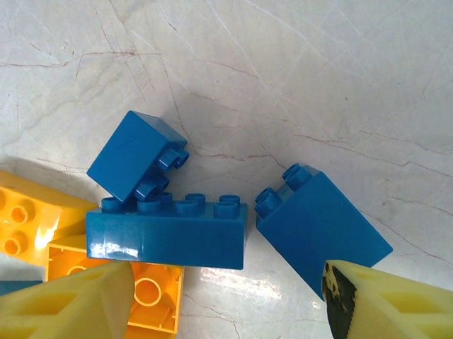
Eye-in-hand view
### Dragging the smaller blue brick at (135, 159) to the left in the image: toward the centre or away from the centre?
away from the centre

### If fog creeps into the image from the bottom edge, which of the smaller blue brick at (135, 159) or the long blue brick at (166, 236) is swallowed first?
the long blue brick

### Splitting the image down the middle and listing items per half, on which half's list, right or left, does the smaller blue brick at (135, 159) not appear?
right

